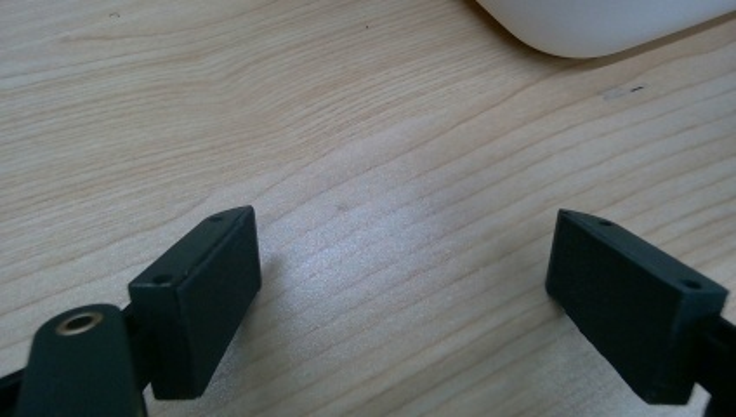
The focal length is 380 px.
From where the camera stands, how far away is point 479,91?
13.8 cm

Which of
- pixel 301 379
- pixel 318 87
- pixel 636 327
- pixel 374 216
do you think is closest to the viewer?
pixel 636 327

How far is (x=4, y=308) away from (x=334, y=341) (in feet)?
0.29

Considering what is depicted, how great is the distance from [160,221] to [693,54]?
20.3 cm

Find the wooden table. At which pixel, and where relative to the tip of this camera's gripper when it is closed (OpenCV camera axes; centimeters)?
[348,131], offset (-1.6, -3.4, 1.5)

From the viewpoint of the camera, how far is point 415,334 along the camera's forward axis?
3.86 inches

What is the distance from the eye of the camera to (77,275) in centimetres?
10.4

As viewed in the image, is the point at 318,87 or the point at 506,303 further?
the point at 318,87

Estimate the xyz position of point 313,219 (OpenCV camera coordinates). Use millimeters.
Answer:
(-16, 3, 113)

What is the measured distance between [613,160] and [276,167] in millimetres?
110

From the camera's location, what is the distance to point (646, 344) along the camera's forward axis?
63 millimetres

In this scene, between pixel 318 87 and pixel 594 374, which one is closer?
pixel 594 374

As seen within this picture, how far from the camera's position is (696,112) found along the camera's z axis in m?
0.13

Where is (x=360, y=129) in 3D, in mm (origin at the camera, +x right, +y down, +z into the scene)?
(-3, -27, 129)

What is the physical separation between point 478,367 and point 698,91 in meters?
0.13

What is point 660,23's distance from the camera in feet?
0.42

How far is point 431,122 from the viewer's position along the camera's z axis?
0.428 ft

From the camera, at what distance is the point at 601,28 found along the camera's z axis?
12.4 cm
